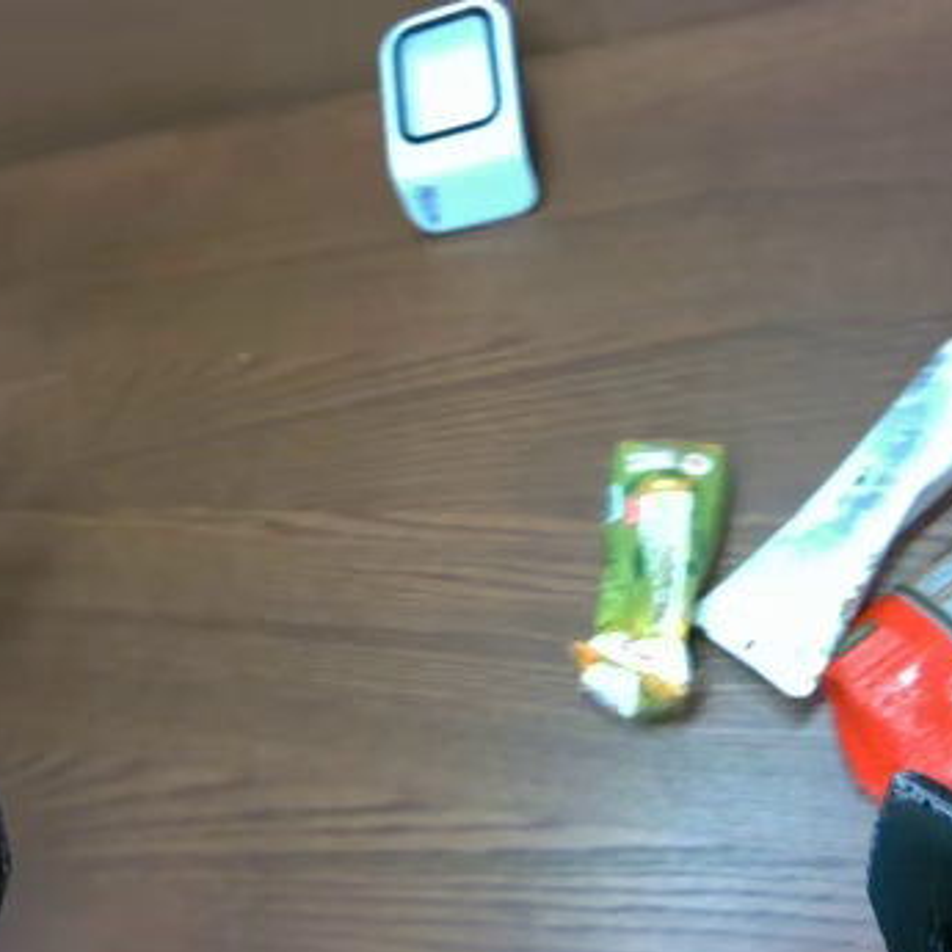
Question: Left or right of the gripper: the white Pantene tube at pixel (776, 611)?
Answer: right

Question: sideways offset the green packet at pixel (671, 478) vs gripper
Answer: right: 11.5 cm

Question: Report the depth value at the green packet.
Answer: 44.0 cm

Question: Along the direction of approach, how far does the white Pantene tube lie ahead of the tips?
Answer: 27.9 cm

